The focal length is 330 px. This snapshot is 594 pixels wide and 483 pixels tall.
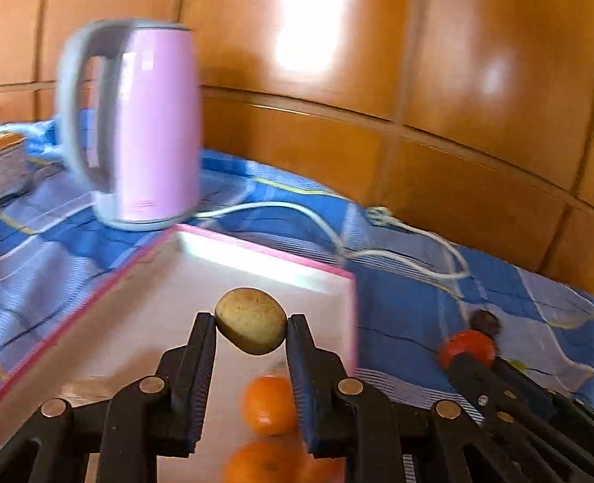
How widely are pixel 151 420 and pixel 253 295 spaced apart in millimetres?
63

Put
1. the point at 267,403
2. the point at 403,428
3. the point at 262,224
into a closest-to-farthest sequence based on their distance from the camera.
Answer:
the point at 403,428 < the point at 267,403 < the point at 262,224

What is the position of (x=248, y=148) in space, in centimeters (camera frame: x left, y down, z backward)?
(7.8, -15.2, -51.8)

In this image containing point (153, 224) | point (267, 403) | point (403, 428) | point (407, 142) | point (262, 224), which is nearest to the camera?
point (403, 428)

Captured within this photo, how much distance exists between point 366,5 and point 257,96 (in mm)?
230

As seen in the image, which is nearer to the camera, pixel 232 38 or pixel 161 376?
pixel 161 376

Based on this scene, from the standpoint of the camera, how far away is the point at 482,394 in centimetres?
12.1

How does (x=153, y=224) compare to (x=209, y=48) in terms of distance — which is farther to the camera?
(x=209, y=48)

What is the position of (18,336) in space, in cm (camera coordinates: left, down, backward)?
(20.1, 7.3, -16.9)

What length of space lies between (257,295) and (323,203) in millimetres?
387

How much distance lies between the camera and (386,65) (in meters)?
0.427

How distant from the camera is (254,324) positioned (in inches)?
4.45

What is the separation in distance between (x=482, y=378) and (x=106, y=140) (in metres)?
0.366

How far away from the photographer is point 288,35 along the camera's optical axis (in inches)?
16.83

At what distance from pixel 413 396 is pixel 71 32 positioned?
80.4 centimetres

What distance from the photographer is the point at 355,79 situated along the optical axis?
445mm

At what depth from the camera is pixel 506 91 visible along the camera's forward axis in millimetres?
403

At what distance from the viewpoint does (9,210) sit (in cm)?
32.2

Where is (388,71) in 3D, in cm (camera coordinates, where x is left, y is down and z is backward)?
(-14.6, -25.1, -43.2)

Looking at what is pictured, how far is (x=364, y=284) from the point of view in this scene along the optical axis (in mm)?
339

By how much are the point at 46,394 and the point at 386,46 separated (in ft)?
1.821

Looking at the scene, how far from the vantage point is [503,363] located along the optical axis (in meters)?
0.150

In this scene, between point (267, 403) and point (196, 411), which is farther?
point (267, 403)
